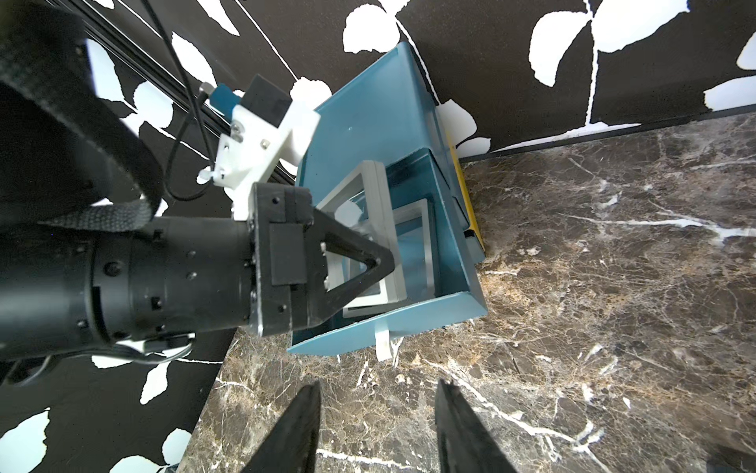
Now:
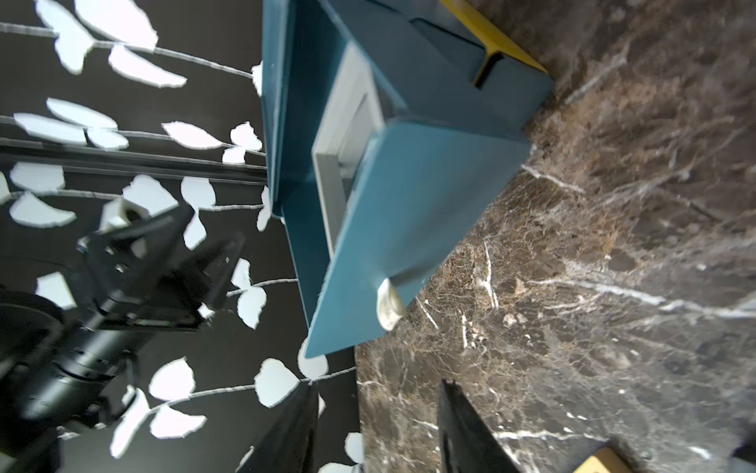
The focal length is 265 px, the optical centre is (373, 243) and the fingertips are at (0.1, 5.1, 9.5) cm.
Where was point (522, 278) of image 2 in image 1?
[420, 355]
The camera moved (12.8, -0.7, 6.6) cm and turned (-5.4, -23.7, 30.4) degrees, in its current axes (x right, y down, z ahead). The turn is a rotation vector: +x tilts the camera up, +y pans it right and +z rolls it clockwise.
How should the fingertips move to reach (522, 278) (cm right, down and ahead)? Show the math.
In image 1: (420, 355)
Lens distortion: small, but non-square pixels can throw off triangulation
Depth by eye ≈ 26.4 cm
Right of the camera ≈ 14.8 cm
Down from the camera ≈ 3.3 cm
From the fingertips = (right, down, depth) - fingertips = (14.8, 3.3, 26.4) - (0.1, 5.1, 9.5) = (14.7, -1.8, 16.9) cm
Would the fingertips close on that exact spot? no
